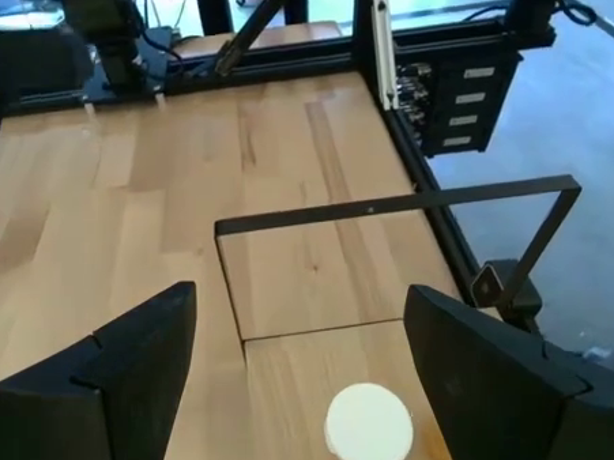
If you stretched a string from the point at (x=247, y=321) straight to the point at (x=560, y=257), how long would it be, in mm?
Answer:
Around 1336 mm
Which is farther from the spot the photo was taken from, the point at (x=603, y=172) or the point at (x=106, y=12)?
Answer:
The point at (x=603, y=172)
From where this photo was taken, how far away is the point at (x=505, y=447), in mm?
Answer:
Around 72 mm
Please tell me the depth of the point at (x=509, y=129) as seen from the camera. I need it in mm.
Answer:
Around 1866 mm
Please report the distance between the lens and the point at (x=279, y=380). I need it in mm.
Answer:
Around 319 mm
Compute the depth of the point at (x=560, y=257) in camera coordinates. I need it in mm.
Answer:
Around 1443 mm
